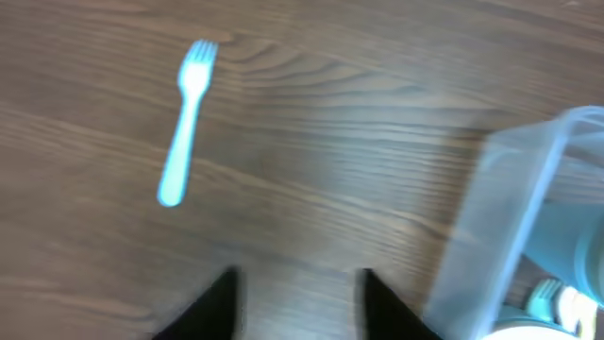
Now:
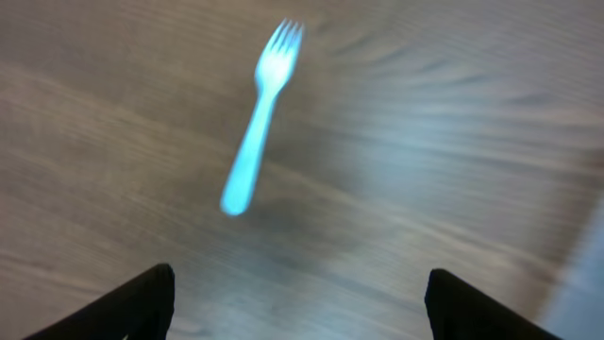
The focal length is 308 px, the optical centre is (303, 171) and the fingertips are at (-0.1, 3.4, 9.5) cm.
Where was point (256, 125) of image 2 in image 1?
[183, 126]
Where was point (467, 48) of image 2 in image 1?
[356, 49]
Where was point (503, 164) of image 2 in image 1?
[393, 144]
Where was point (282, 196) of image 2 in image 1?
[214, 187]
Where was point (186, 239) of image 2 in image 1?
[131, 232]
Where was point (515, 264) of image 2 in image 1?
[414, 228]
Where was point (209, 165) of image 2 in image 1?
[146, 164]
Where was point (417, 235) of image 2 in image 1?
[328, 209]
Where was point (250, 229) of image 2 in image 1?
[190, 219]
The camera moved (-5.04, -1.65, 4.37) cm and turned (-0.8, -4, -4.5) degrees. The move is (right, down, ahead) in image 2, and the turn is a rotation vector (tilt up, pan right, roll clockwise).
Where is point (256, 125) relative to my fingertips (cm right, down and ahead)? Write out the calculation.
Match in image 1: (183, 126)
Lens distortion: small
With the camera's turn undone = (183, 126) rotated by (0.8, 4, 4.5) degrees = (211, 114)
Parallax in x = 211 − 256 = -45 px
Pixels from centre = 211 − 303 = -92 px
Depth = (focal length × move right − pixels from centre × move ahead) / parallax = (308 × (-5.04) − (-92) × 4.37) / (-45) = (-1552.32 − (-402.04)) / (-45) = -1150.28 / (-45) = 25.6 cm
Right of the camera = (x − centre x) × depth / focal length = (256 − 303) × 25.6 / 308 = -3.9 cm
Down from the camera = (y − centre y) × depth / focal length = (125 − 171) × 25.6 / 308 = -3.8 cm
From the fingertips = (right, down, depth) − fingertips = (-3.9, -3.8, 25.6) − (-0.1, 3.4, 9.5) = (-3.8, -7.2, 16.1) cm
Is that point where the fingertips would close? no
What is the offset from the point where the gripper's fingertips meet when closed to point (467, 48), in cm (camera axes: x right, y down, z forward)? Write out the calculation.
Match in image 1: (356, 49)
Lens distortion: small
With the camera's turn undone = (356, 49) rotated by (0.8, 4, 4.5) degrees = (389, 48)
Parallax in x = 389 − 467 = -78 px
Pixels from centre = 389 − 303 = 86 px
Depth = (focal length × move right − pixels from centre × move ahead) / parallax = (308 × (-5.04) − 86 × 4.37) / (-78) = (-1552.32 − 375.82) / (-78) = -1928.14 / (-78) = 24.7 cm
Right of the camera ≈ 13.4 cm
Down from the camera ≈ -10.0 cm
From the fingertips = (right, down, depth) − fingertips = (13.4, -10.0, 24.7) − (-0.1, 3.4, 9.5) = (13.5, -13.4, 15.2) cm
Is that point where the fingertips would close? no
